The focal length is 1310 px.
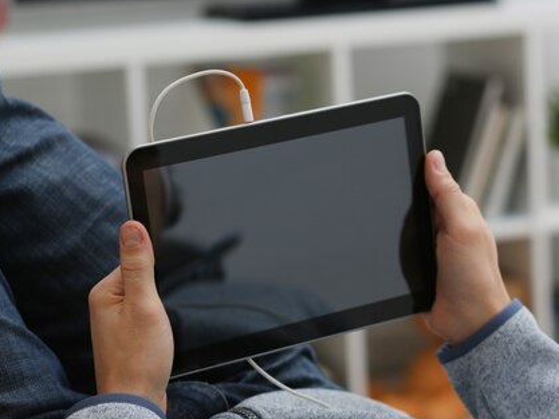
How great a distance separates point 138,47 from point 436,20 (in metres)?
0.55

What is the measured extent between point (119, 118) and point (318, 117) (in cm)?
143

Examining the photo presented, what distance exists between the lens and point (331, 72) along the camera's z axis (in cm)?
236

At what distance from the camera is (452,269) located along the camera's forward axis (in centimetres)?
101

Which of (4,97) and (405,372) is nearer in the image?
(4,97)

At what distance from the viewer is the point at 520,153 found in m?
2.54

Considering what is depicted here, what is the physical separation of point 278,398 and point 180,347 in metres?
0.10

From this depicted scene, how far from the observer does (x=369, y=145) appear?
100cm

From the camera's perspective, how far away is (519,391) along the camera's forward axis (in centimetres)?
98

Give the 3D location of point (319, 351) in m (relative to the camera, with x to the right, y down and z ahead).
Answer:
(0.08, 0.28, 2.56)

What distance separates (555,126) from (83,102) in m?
0.95

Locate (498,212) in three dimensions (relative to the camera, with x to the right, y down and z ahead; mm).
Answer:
(425, 5, 2540)

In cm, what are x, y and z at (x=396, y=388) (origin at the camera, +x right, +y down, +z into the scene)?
(23, 35, 257)

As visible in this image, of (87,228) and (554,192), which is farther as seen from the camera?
(554,192)

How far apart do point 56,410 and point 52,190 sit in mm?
183

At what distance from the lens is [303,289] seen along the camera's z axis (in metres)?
1.02

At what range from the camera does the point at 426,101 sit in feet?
9.10

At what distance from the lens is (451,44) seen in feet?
8.98

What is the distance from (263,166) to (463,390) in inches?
9.2

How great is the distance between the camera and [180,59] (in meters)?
2.27

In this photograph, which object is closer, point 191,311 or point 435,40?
point 191,311
